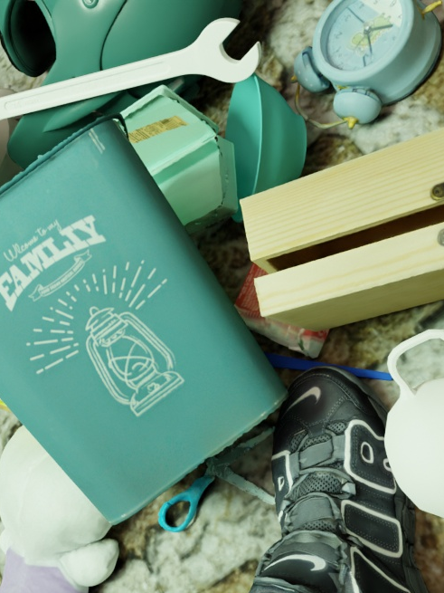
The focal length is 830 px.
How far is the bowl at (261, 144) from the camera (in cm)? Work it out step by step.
Endpoints: (254, 75), (254, 194)
Actual size ≈ 9.6 cm
Size in the image = 194 - 75 = 119 px
Depth = focal length × actual size / size in the image = 830 × 9.6 / 119 = 67.0 cm
